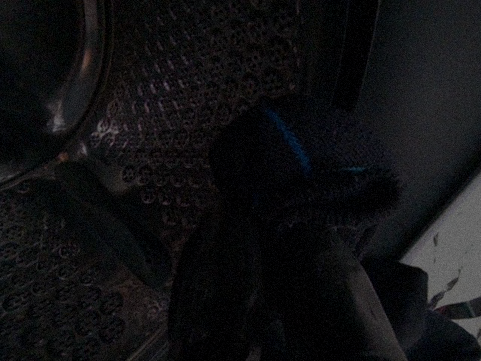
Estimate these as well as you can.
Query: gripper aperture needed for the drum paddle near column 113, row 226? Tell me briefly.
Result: About 0.040 m, judging by the image.
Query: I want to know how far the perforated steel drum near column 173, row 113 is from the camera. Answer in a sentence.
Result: It's about 0.404 m away.
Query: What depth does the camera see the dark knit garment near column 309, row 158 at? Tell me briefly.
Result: 0.073 m or so.
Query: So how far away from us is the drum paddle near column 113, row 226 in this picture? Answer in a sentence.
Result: I'd estimate 0.367 m.
